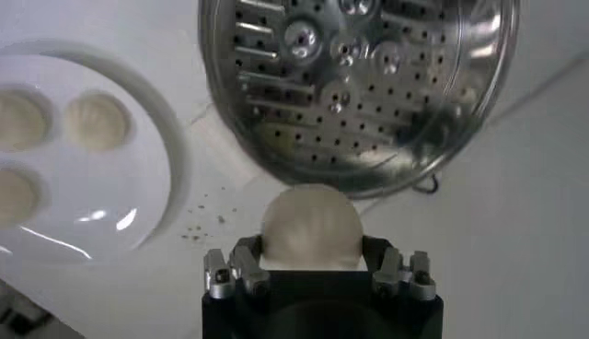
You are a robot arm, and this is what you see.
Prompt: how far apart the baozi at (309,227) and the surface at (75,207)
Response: Approx. 45.0 centimetres.

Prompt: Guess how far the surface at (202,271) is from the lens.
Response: Approx. 55.5 centimetres.

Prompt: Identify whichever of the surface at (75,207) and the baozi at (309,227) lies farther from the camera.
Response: The surface at (75,207).

